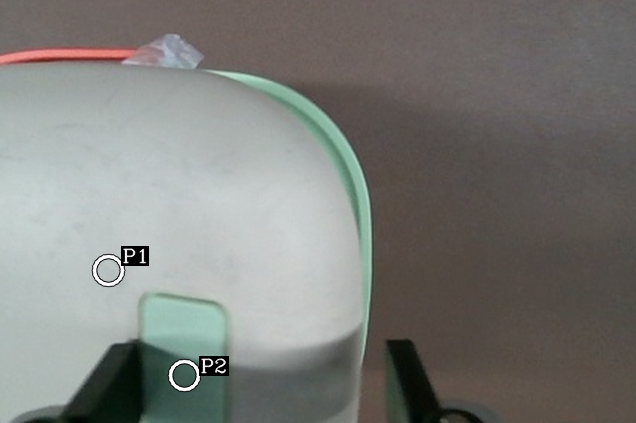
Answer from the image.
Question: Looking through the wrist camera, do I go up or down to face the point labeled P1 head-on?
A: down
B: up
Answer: B: up

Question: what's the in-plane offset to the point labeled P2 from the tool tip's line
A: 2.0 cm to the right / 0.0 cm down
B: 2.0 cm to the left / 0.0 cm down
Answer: B: 2.0 cm to the left / 0.0 cm down

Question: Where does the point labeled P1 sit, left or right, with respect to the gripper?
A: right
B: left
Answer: B: left

